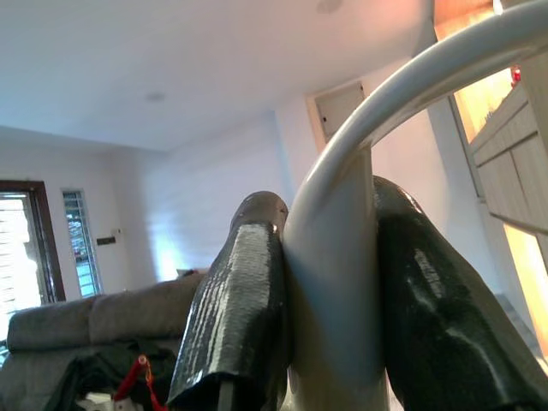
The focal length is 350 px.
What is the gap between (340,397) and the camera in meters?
0.070

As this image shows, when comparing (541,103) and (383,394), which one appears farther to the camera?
(541,103)

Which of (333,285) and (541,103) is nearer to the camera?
(333,285)

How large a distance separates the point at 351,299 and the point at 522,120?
4.027 ft

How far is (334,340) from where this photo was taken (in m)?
0.067

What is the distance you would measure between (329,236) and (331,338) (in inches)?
0.81

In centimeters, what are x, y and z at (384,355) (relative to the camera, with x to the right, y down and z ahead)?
(2.1, 2.9, 6.6)

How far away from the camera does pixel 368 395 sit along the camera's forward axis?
6.9 centimetres

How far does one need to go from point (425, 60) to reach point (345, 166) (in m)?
0.024

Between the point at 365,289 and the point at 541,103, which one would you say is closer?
the point at 365,289

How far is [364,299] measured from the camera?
0.065 meters

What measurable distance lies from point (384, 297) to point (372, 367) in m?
0.015

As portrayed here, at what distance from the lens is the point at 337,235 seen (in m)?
0.064

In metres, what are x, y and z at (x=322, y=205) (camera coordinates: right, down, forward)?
(0.009, 0.001, 0.063)

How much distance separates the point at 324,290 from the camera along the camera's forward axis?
66 millimetres

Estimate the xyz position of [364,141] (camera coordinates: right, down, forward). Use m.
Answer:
(0.016, -0.010, 0.061)

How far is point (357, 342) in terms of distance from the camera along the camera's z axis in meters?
0.066

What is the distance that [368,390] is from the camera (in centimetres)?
6.9

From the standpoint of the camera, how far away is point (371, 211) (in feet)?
0.217
